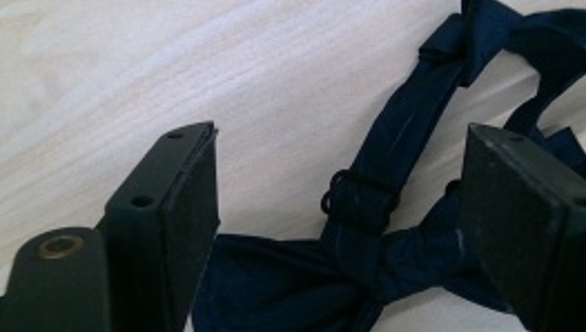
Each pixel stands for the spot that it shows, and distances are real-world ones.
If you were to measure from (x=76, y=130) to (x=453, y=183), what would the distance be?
0.12 metres

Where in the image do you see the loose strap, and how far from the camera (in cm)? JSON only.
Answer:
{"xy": [560, 61], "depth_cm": 13.1}

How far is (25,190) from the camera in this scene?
0.501ft

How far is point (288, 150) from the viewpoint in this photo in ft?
0.48

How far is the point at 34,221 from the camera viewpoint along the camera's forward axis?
0.497 feet

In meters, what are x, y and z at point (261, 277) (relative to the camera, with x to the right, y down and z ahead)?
(-0.008, 0.030, 0.132)

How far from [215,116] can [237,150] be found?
0.01 metres

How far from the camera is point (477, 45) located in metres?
0.12

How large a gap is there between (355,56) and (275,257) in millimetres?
65

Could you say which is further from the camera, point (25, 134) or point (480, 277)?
point (25, 134)

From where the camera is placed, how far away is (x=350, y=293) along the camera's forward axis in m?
0.13

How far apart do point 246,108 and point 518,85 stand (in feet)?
0.27

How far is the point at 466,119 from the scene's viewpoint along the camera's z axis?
0.14 meters

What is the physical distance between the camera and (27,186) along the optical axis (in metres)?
0.15

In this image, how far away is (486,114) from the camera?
14.0cm

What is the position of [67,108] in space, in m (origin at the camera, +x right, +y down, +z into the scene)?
(-0.071, -0.018, 0.154)

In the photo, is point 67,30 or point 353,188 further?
point 67,30

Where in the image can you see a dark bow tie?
(362, 284)
